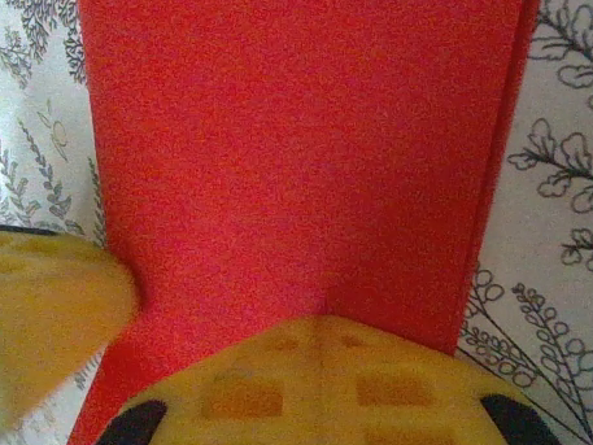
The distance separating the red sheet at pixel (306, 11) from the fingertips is 2.3 in.
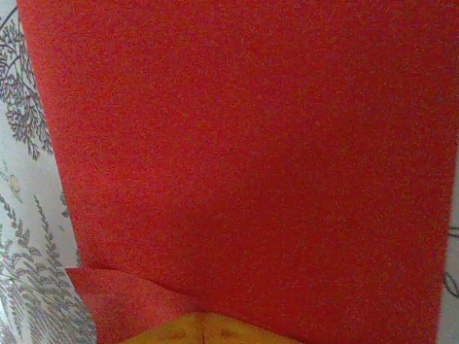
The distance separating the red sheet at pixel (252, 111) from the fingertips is 2.2 in.
